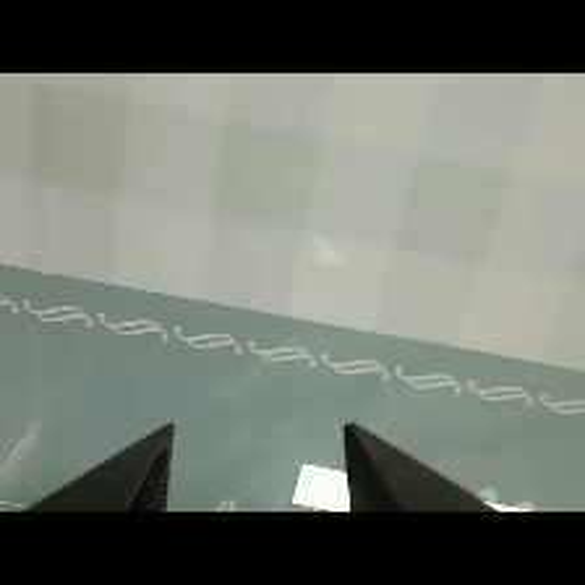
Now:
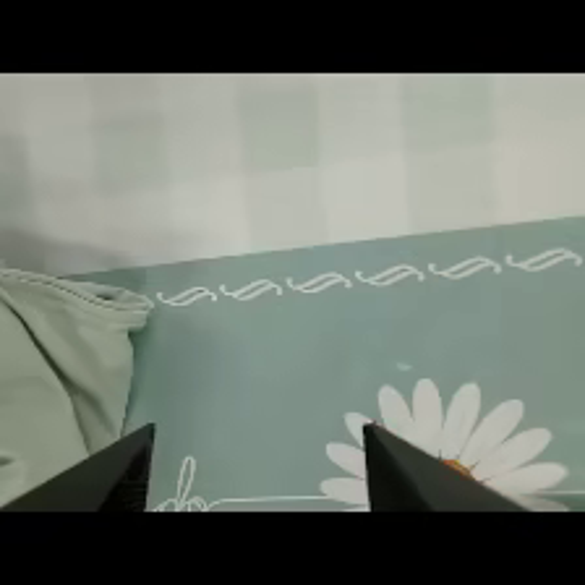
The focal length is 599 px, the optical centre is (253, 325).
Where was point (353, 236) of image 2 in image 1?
[473, 346]
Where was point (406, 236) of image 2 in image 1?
[523, 361]
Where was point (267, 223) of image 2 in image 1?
[391, 308]
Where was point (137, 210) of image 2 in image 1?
[248, 248]
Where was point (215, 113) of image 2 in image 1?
[378, 173]
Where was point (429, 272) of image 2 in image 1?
[530, 400]
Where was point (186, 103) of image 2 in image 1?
[349, 149]
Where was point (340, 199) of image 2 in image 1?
[476, 308]
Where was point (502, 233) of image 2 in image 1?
out of view
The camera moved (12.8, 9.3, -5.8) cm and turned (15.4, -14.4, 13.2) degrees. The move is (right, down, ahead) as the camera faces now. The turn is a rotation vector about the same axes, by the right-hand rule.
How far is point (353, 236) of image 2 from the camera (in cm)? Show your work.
Same point in image 1: (473, 346)
Lens distortion: small
With the camera's turn undone = (473, 346) rotated by (-15.4, 14.4, -13.2) degrees = (697, 446)
Parallax in x = 697 - 353 = 344 px
Pixels from centre = 697 - 253 = 444 px
Depth = (focal length * move right - pixels from centre * move ahead) / parallax = (599 * 12.8 - 444 * (-5.8)) / 344 = (7667.2 - (-2575.2)) / 344 = 10242.4 / 344 = 29.8 cm
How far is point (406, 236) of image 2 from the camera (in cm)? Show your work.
Same point in image 1: (523, 361)
Lens distortion: small
With the camera's turn undone = (523, 361) rotated by (-15.4, 14.4, -13.2) degrees = (772, 451)
Parallax in x = 772 - 406 = 366 px
Pixels from centre = 772 - 253 = 519 px
Depth = (focal length * move right - pixels from centre * move ahead) / parallax = (599 * 12.8 - 519 * (-5.8)) / 366 = (7667.2 - (-3010.2)) / 366 = 10677.4 / 366 = 29.2 cm
